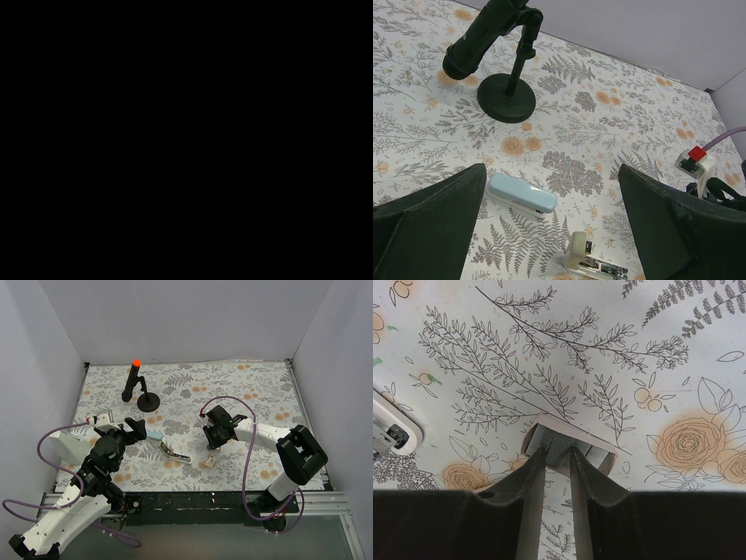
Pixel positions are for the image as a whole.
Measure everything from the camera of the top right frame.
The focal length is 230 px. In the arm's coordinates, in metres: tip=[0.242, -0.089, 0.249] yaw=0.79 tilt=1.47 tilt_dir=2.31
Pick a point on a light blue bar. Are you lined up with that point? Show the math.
Light blue bar: at (521, 195)
Going straight down, the gripper lands at: (486, 236)
Offset right in the picture ≈ 0.033 m
Offset up in the picture ≈ 0.049 m
Picture right, in the arm's axes = (cos(yaw), sin(yaw)) = (cos(0.79), sin(0.79)) = (0.704, 0.710)
Picture up, in the arm's axes = (-sin(yaw), cos(yaw)) = (-0.710, 0.704)
Move = offset right · picture right + offset up · picture up = 0.033 · (0.704, 0.710) + 0.049 · (-0.710, 0.704) = (-0.012, 0.058) m
New position = tip + move = (0.242, -0.089) + (-0.012, 0.058) = (0.230, -0.031) m
Length of the move = √((-0.012)² + 0.058²) = 0.059 m
Lined up (within 0.02 m)? 0.059 ≥ 0.02, so no
